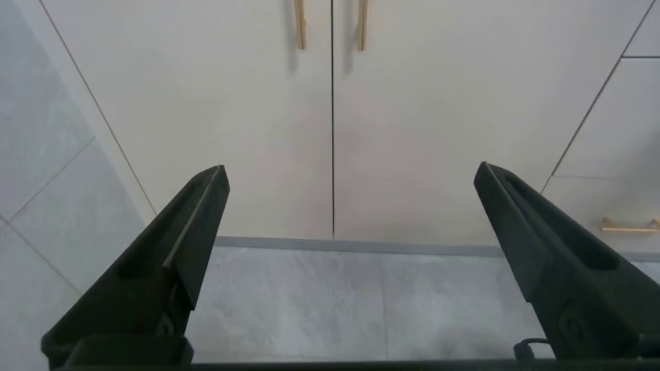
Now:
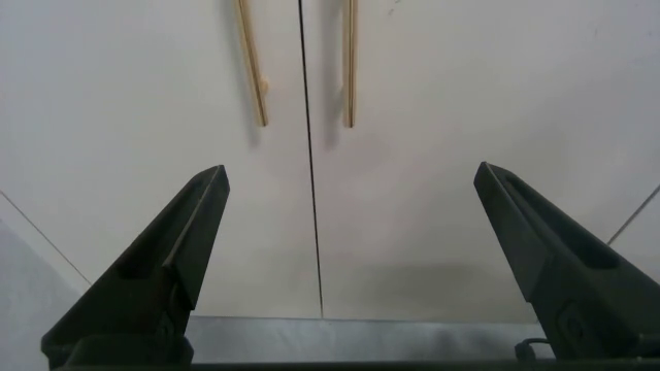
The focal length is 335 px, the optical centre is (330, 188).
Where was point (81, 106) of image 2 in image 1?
[186, 35]
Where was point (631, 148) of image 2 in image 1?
[554, 76]
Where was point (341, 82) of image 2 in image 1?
[356, 20]
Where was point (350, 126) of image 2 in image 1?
[362, 50]
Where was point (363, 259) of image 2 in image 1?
[368, 172]
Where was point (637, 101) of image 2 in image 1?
[551, 38]
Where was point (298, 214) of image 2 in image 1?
[321, 127]
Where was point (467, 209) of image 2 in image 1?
[444, 126]
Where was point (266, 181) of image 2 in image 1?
[301, 97]
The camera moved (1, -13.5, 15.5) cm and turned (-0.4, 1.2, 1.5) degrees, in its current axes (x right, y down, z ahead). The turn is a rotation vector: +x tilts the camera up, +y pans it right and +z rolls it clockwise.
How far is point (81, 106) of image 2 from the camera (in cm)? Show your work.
Match in image 1: (186, 35)
Lens distortion: small
Without the rotation = (186, 35) rotated by (0.4, -1.2, -1.5) degrees = (173, 35)
Parallax in x = 173 - 81 = 92 px
Pixels from centre = 173 - 330 = -157 px
Depth = (focal length × move right - pixels from centre × move ahead) / parallax = (335 × 1 - (-157) × 15.5) / 92 = (335 - (-2433.5)) / 92 = 2768.5 / 92 = 30.1 cm
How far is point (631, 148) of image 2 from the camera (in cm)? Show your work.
Match in image 1: (554, 76)
Lens distortion: small
Without the rotation = (554, 76) rotated by (0.4, -1.2, -1.5) degrees = (542, 69)
Parallax in x = 542 - 631 = -89 px
Pixels from centre = 542 - 330 = 212 px
Depth = (focal length × move right - pixels from centre × move ahead) / parallax = (335 × 1 - 212 × 15.5) / (-89) = (335 - 3286) / (-89) = -2951 / (-89) = 33.2 cm
